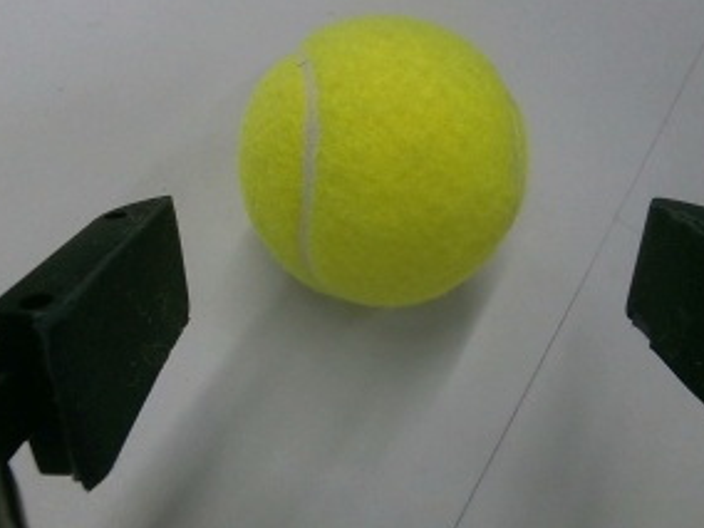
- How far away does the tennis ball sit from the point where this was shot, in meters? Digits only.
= 0.098
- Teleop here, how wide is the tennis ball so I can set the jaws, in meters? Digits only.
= 0.059
